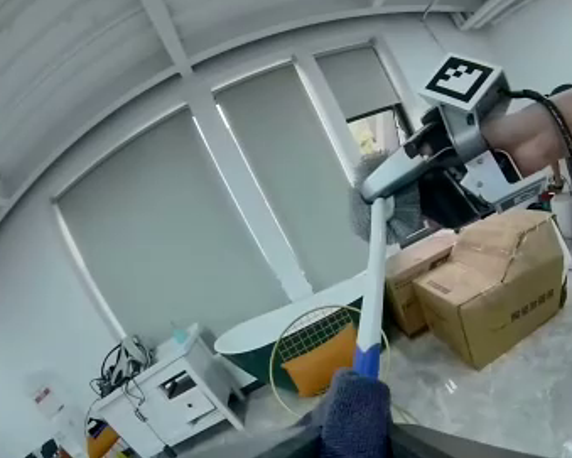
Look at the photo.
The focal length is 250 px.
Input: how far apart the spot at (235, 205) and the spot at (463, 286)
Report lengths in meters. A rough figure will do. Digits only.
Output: 1.8
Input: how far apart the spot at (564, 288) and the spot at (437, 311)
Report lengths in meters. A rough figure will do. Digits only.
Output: 0.9
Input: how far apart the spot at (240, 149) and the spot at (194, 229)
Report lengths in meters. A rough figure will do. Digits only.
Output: 0.8
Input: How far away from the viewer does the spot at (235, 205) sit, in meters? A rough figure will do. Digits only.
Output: 2.2
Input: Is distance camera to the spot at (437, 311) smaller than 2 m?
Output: Yes.
